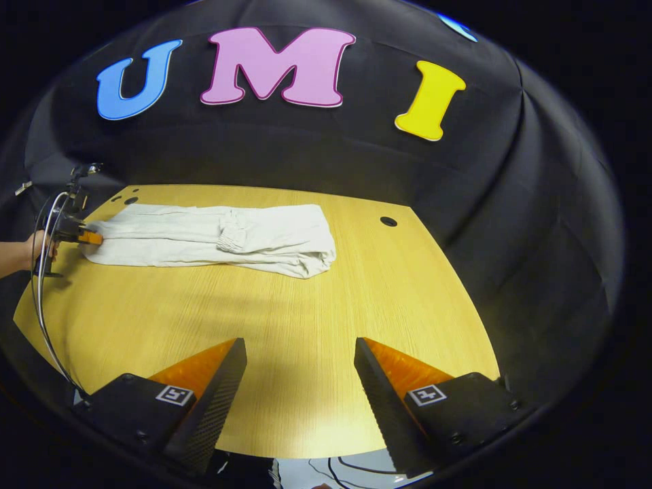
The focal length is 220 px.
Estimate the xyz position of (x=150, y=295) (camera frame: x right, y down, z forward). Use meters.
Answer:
(-0.310, 0.102, 0.284)

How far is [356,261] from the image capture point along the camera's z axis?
0.48m

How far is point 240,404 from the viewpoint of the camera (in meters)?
0.19

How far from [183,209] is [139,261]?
9.03 inches

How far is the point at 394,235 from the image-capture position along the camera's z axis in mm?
601

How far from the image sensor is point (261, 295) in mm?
352

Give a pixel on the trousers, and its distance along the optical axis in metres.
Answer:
(211, 234), 0.438 metres

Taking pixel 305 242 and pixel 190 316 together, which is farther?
pixel 305 242

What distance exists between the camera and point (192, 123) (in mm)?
438

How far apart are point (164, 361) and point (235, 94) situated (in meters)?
0.65

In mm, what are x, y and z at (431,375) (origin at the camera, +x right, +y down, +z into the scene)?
(59, 77, 85)

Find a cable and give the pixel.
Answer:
(39,305)

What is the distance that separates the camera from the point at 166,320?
256 mm

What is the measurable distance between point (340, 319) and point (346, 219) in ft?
1.16

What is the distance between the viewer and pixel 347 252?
1.644 feet

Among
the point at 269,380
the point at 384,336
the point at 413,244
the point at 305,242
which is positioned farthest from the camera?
the point at 413,244

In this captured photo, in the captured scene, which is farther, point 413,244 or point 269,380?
point 413,244

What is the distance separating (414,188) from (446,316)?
50.9 centimetres

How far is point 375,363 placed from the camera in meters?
0.11
